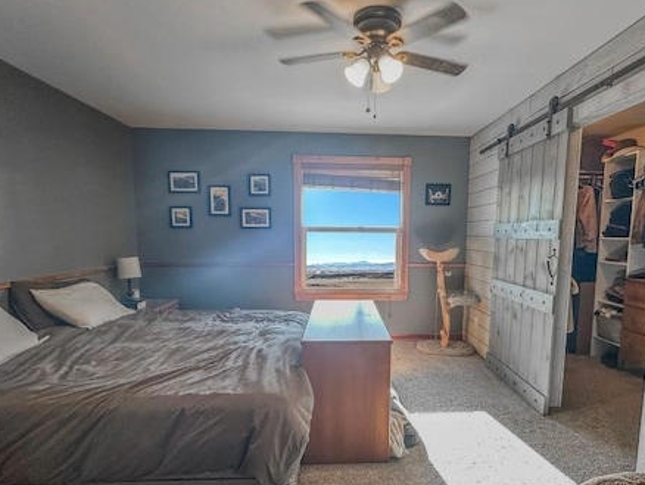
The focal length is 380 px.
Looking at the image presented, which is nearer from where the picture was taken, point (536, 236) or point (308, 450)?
point (308, 450)

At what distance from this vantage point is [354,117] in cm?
402

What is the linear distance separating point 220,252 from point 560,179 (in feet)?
11.9

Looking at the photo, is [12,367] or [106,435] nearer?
[106,435]

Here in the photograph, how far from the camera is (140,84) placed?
3358mm

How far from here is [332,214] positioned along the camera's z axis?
4.72 meters

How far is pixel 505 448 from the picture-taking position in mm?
2193

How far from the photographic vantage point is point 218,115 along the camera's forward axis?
13.6ft

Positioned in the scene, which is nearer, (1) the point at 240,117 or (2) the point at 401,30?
(2) the point at 401,30

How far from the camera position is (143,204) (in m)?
4.76

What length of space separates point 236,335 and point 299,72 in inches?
77.3

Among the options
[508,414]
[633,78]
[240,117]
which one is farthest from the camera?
[240,117]

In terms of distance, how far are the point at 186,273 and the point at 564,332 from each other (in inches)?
158

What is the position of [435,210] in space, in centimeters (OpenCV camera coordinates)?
(139, -38, 461)

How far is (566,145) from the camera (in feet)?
8.57

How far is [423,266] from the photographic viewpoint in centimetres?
463

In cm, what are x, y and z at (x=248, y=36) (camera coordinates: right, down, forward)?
(-42, -121, 246)

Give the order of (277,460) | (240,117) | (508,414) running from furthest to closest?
(240,117) → (508,414) → (277,460)

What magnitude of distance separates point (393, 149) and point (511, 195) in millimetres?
1651

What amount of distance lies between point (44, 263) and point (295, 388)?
2.59 meters

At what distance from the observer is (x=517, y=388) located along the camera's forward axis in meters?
2.97

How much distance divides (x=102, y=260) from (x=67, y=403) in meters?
2.58

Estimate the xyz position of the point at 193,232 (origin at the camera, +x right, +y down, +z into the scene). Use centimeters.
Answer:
(-150, -9, 475)
